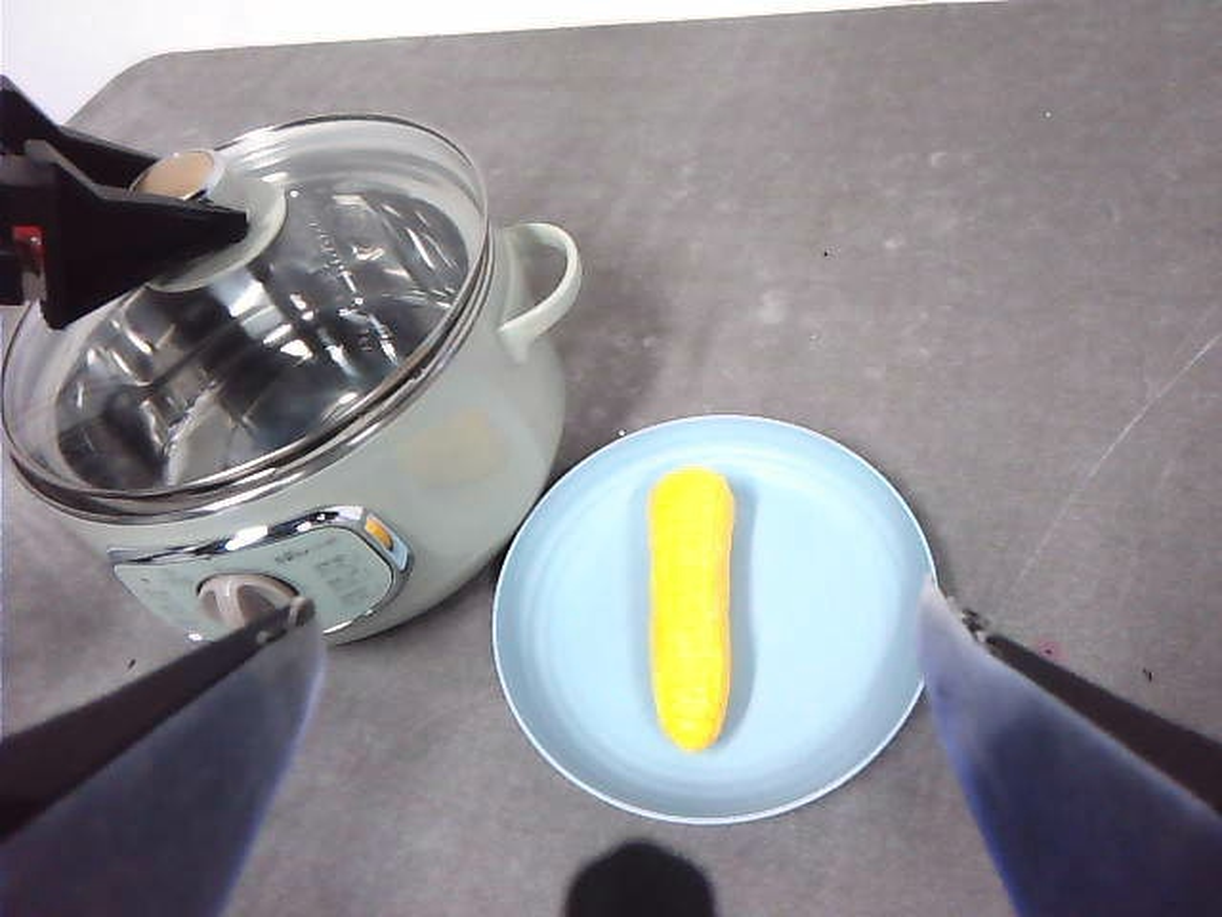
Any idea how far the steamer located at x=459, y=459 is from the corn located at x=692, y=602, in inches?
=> 4.7 inches.
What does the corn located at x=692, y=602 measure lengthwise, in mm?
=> 131 millimeters.
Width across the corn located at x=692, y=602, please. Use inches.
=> 1.4 inches.
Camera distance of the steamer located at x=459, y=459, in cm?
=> 38.0 centimeters.
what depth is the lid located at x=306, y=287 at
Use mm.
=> 493 millimeters.
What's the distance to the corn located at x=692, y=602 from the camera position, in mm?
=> 371 millimeters.
